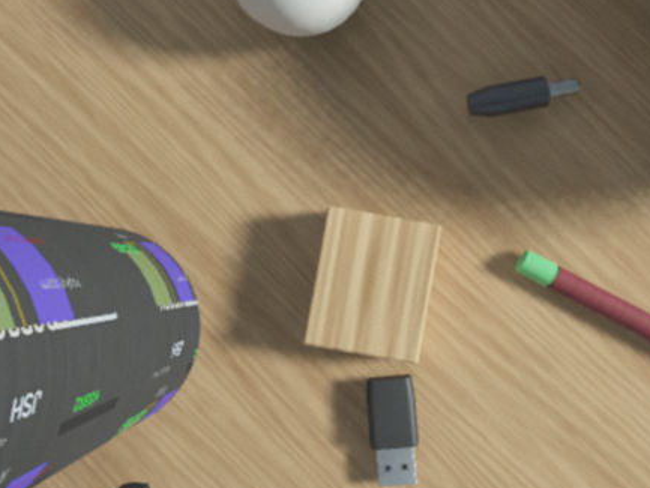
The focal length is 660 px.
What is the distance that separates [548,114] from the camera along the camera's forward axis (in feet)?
0.699

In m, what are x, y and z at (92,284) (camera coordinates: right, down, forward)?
(-0.051, 0.009, 0.149)

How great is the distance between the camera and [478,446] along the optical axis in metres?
0.211

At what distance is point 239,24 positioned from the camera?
0.738 feet

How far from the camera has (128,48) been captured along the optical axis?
228mm

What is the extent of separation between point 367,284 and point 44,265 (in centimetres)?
9.4

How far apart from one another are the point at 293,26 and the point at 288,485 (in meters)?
0.145

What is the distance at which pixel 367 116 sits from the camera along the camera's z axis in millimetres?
219

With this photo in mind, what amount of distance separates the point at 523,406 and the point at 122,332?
0.420 feet

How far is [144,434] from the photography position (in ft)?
0.730

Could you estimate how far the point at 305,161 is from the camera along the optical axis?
0.221 meters

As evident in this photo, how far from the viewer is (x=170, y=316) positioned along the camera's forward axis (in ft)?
0.623

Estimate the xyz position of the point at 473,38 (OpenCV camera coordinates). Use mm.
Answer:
(50, -70, 217)
